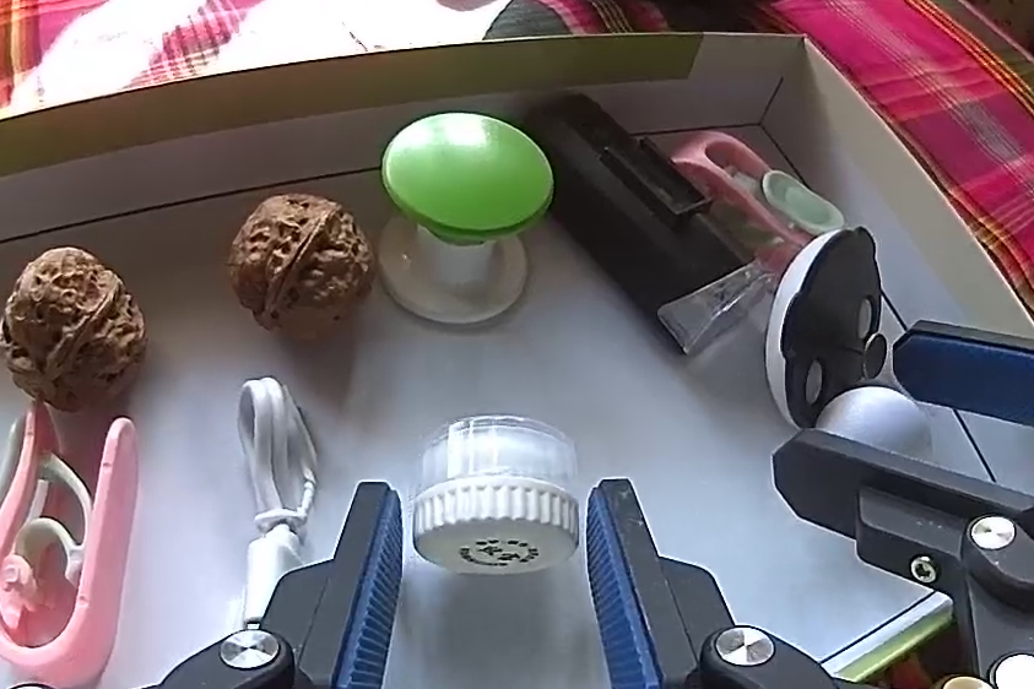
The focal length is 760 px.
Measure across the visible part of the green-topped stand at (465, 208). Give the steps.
Actual size ≈ 4.4 cm
Edges: (463, 324), (468, 115)
Size in pixels = √((468 - 463)² + (324 - 115)²) = 209 px
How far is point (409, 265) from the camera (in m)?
0.16
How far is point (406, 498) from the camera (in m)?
0.14
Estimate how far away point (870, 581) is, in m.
0.14
